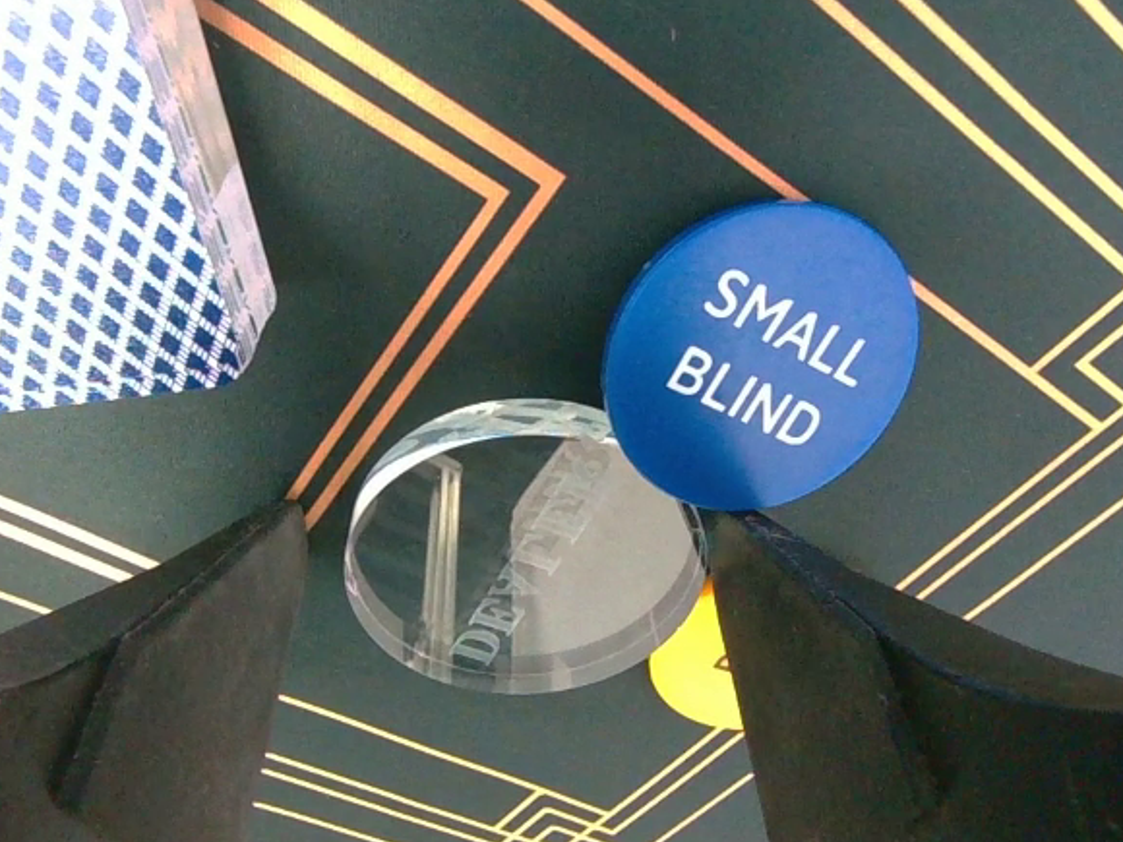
required jaw opening for the blue button disc (m)	0.048
estimated depth of the blue button disc (m)	0.123
